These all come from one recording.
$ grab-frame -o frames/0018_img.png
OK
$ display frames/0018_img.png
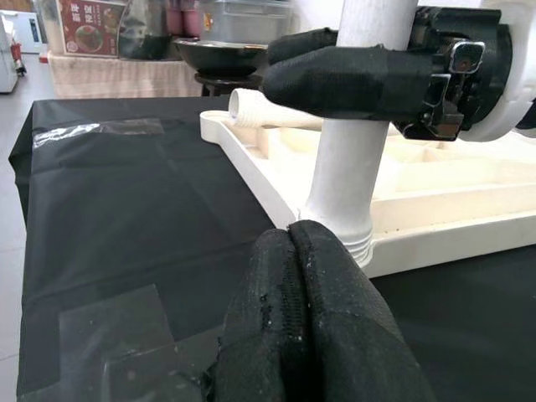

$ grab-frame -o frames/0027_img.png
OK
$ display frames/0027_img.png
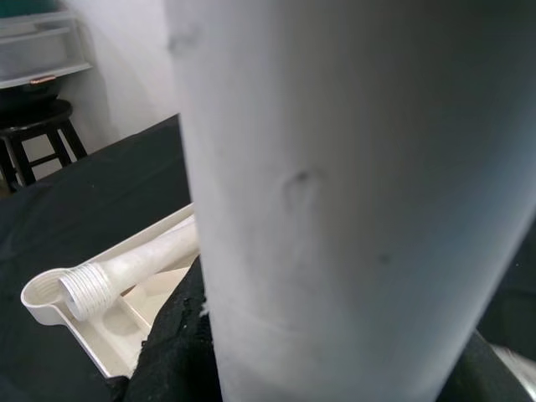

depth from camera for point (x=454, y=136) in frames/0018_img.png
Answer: approx. 14 cm
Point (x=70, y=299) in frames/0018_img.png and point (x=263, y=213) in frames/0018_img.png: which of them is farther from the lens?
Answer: point (x=263, y=213) in frames/0018_img.png
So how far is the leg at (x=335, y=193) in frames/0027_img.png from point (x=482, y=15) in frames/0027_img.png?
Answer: approx. 3 cm
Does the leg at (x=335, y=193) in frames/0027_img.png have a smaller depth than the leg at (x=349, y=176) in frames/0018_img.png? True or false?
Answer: true
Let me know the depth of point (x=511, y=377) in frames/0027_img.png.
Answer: approx. 6 cm
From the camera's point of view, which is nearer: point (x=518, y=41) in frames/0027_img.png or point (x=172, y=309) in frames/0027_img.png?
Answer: point (x=518, y=41) in frames/0027_img.png
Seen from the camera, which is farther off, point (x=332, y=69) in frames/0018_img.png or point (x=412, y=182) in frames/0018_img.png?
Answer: point (x=412, y=182) in frames/0018_img.png
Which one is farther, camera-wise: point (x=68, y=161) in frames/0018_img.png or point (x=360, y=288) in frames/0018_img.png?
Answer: point (x=68, y=161) in frames/0018_img.png
